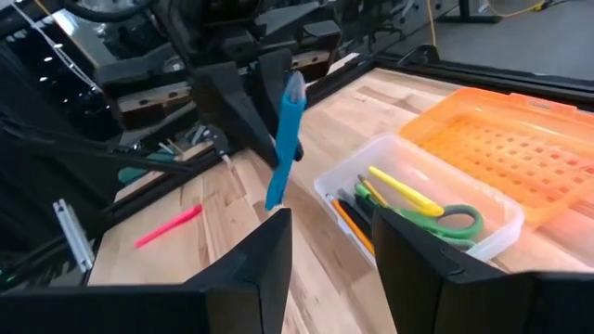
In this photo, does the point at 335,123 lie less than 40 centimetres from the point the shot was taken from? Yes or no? No.
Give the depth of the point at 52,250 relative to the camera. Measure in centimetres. 63.6 centimetres.
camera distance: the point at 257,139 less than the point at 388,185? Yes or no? Yes.
